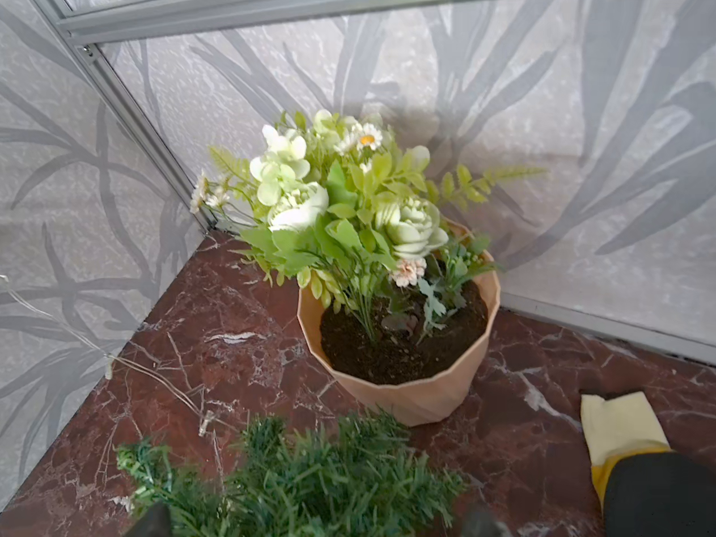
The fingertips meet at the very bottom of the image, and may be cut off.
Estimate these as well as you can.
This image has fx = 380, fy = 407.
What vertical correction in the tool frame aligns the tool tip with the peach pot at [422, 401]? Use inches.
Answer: You'd move 6.2 inches down.
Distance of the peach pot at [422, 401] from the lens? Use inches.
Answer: It's 14.5 inches away.
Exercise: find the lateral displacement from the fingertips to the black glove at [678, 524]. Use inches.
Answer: Just about 12.8 inches right.
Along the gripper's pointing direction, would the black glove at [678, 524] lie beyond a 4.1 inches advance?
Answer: yes
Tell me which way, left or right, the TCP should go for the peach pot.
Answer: Going by the photo, right.
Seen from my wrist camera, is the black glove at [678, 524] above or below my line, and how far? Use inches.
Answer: Nudge it 9.1 inches down.
